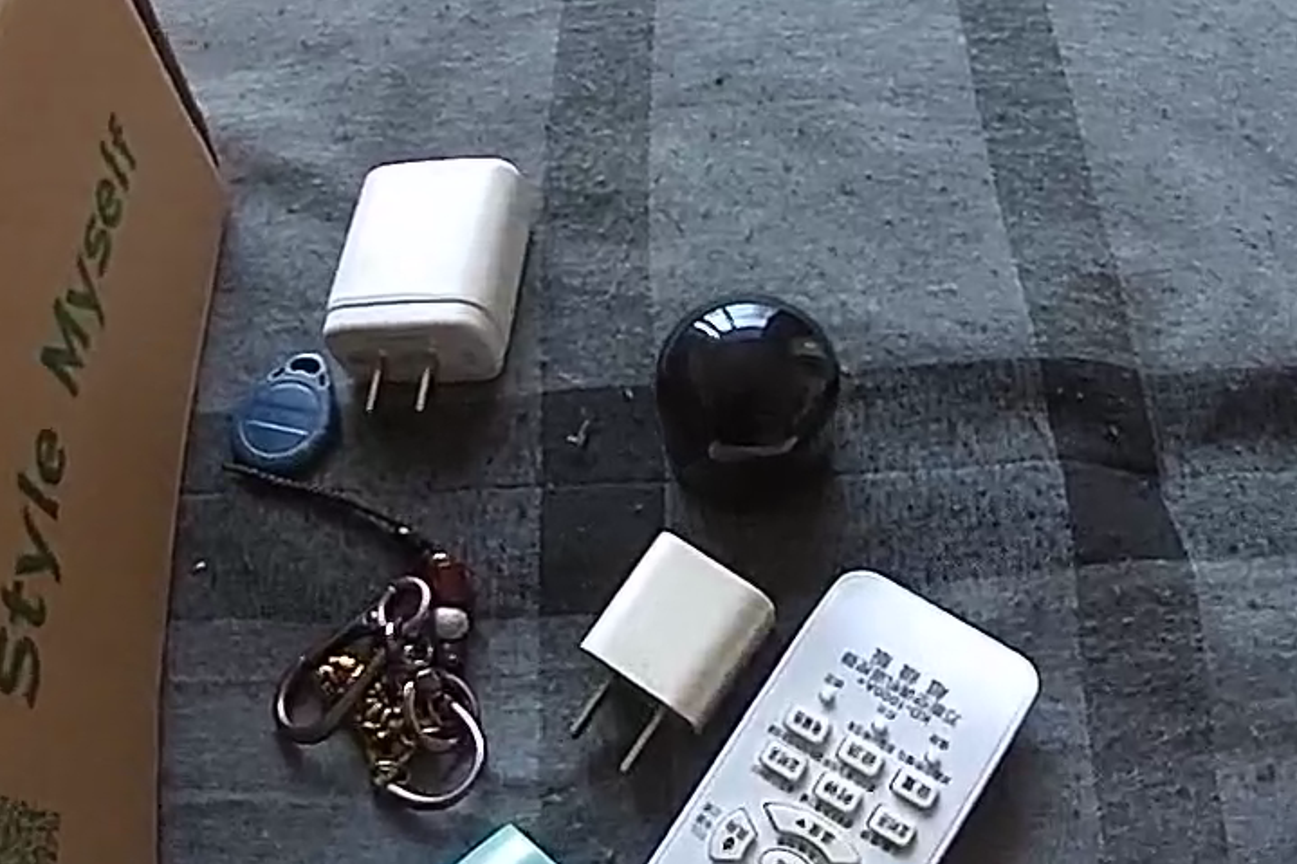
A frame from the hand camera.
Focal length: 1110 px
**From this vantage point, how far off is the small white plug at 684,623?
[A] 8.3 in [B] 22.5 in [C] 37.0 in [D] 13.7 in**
[A]

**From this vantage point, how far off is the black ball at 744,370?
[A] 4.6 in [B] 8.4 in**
[B]

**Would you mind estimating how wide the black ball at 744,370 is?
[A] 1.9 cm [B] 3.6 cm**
[B]

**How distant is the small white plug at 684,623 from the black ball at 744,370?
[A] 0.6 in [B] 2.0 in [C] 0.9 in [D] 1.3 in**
[B]

